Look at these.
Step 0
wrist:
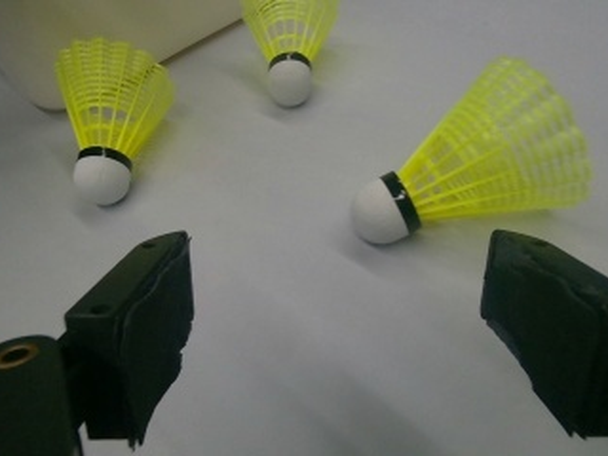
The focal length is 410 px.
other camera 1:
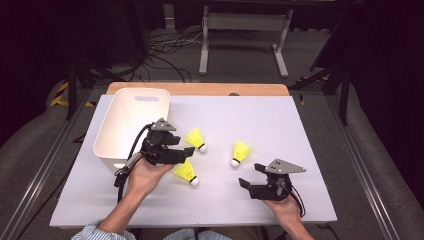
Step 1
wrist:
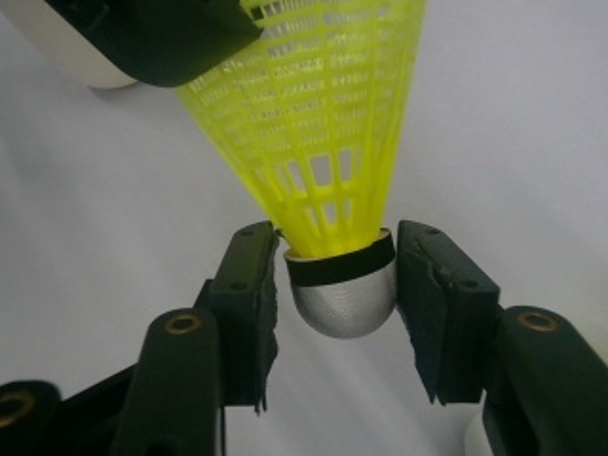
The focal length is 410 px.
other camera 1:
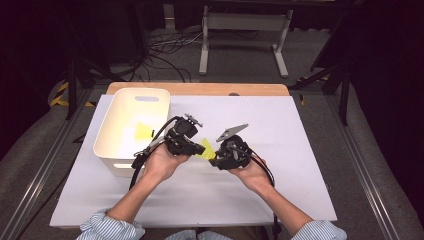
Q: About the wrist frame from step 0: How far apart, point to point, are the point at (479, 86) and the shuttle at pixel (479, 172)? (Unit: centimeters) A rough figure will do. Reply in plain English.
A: Straight line: 4 cm.
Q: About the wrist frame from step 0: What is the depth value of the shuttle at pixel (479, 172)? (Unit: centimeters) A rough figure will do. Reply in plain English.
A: It's 15 cm away.
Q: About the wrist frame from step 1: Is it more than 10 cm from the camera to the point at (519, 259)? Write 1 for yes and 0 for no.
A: 1
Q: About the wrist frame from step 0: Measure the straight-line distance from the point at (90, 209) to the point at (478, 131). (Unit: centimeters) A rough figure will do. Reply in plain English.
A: Close to 19 cm.
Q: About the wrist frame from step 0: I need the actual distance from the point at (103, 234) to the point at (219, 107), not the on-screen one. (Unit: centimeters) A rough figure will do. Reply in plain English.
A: roughly 11 cm
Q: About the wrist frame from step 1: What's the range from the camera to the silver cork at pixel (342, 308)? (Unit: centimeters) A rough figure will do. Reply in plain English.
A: Approximately 8 cm.
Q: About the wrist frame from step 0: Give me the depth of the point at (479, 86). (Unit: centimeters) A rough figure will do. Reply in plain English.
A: 16 cm or so.
